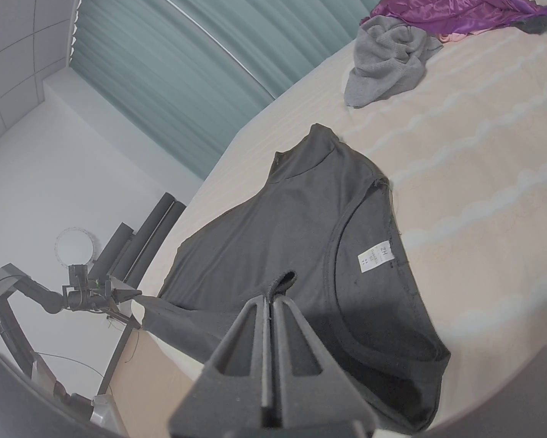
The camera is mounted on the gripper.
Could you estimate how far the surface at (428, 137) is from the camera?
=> Around 18.3 cm.
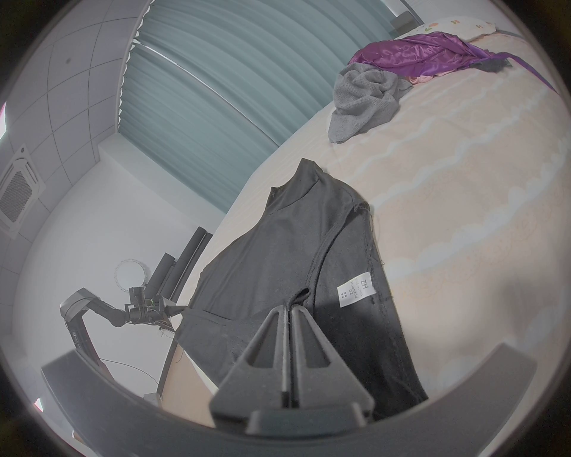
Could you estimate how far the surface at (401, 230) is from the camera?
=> Around 11.0 cm.
